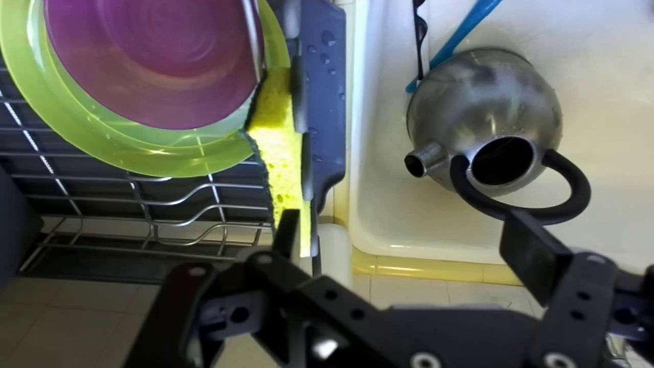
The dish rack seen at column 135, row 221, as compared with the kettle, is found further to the left in the image.
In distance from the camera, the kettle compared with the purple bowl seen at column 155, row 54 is farther.
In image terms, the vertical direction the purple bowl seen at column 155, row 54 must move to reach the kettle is down.
